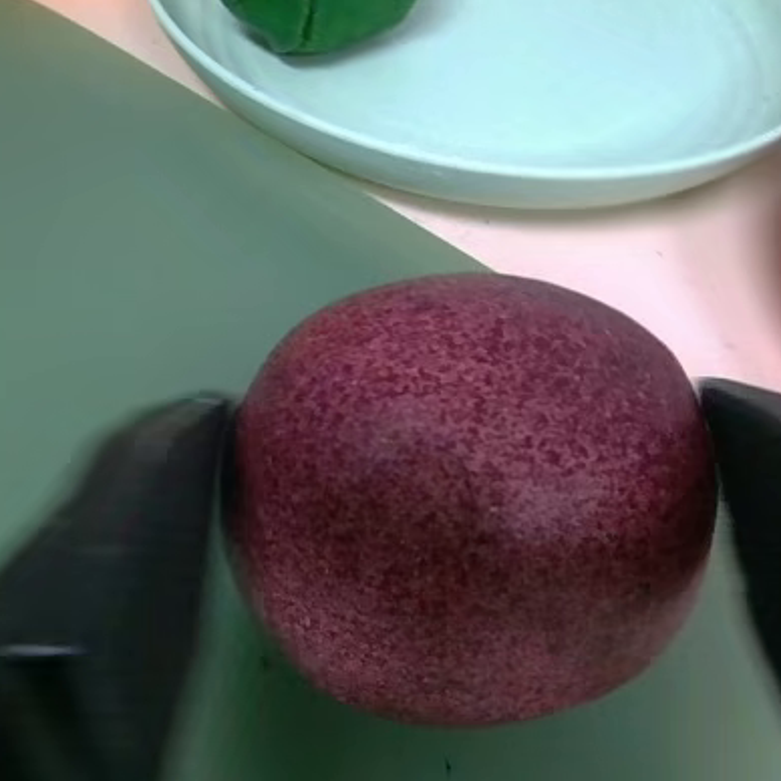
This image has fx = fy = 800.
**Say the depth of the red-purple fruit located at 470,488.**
Roughly 79 millimetres.

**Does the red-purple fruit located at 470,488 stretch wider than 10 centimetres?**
No.

